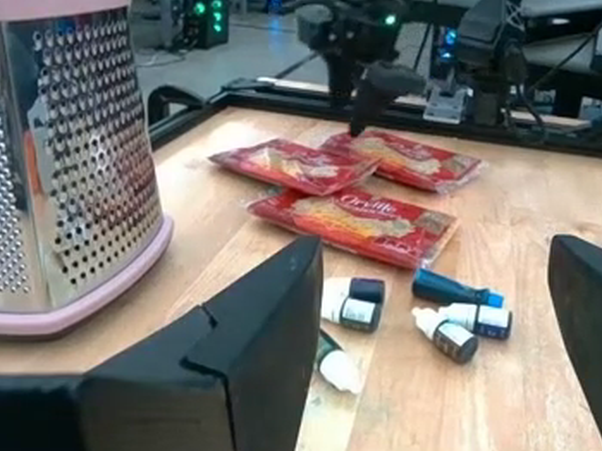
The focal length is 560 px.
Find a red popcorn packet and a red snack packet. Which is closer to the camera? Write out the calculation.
Red popcorn packet: at (425, 167), depth ≈ 61.4 cm
Red snack packet: at (372, 226), depth ≈ 47.1 cm
Depths: 47.1 < 61.4
Answer: red snack packet
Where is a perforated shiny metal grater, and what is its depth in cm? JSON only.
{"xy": [43, 228], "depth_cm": 31.1}
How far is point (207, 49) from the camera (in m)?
4.806
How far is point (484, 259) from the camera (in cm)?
47.2
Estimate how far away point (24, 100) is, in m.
0.290
